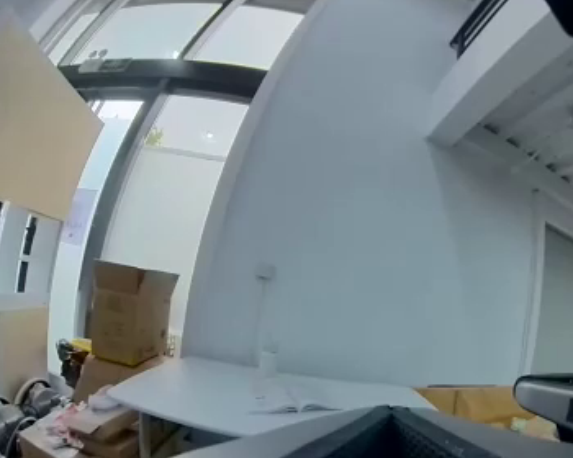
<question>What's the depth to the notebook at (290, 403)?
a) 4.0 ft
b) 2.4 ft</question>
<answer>b</answer>
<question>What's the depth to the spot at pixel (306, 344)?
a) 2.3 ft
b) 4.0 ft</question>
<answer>b</answer>
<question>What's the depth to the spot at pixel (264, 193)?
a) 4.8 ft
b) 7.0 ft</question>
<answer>a</answer>
